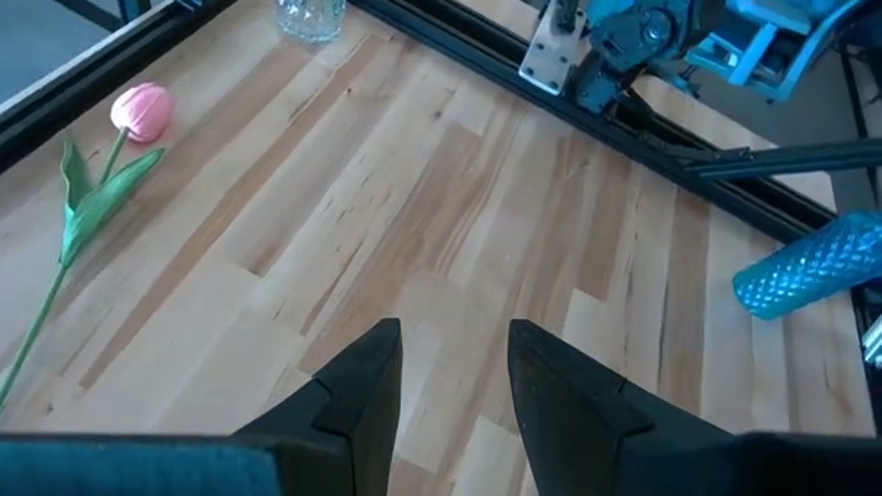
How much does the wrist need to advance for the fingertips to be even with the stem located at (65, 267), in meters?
Approximately 0.175 m.
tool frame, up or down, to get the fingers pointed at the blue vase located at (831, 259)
Down.
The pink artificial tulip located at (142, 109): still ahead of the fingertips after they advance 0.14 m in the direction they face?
Yes.
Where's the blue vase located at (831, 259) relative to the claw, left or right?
Right.
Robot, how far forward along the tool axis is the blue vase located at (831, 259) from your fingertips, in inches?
Approximately 11.0 in.
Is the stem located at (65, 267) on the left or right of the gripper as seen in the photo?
Left.
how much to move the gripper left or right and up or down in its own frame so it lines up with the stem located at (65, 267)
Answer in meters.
Left: 0.229 m, then down: 0.047 m.
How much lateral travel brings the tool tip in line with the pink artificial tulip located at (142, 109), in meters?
Left: 0.210 m.
